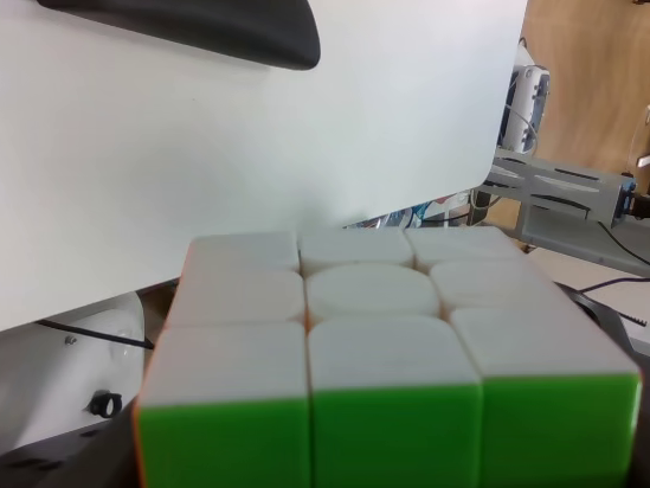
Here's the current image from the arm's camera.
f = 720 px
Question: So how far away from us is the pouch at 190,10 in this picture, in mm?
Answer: approximately 348 mm

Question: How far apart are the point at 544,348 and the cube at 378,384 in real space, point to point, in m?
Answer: approximately 0.020 m

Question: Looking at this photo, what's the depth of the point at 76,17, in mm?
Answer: approximately 344 mm

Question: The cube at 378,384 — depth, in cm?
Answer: approximately 7.4 cm

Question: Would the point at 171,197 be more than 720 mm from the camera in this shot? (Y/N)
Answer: N

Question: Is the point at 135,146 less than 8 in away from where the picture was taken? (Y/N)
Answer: N

